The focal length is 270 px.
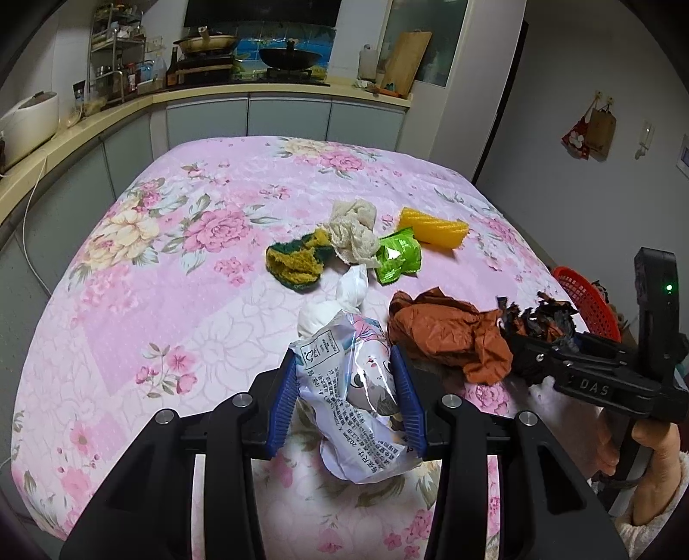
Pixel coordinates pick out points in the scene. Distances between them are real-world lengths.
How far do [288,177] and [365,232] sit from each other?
0.627 feet

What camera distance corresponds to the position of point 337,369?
9.7 centimetres

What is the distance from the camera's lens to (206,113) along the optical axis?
2.679ft

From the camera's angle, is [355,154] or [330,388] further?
[355,154]

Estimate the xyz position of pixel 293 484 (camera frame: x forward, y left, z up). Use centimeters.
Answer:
(11.5, 2.8, -11.0)

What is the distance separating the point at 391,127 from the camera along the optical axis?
1.126m

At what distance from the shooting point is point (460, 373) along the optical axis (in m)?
0.185

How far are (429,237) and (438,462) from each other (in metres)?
0.223

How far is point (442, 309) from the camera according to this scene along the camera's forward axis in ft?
0.544

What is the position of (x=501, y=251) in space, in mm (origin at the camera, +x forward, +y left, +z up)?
(327, -223, 49)

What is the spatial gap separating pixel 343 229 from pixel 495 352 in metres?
0.158

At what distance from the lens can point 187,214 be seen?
263 millimetres

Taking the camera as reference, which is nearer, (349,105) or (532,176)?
(349,105)

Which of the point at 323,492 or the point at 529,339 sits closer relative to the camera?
the point at 323,492

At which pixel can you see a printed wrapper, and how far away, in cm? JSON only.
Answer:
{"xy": [352, 399], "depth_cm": 9.2}

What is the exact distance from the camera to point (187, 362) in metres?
0.153

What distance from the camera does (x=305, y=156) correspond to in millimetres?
416

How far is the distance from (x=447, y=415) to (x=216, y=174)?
1.298 ft
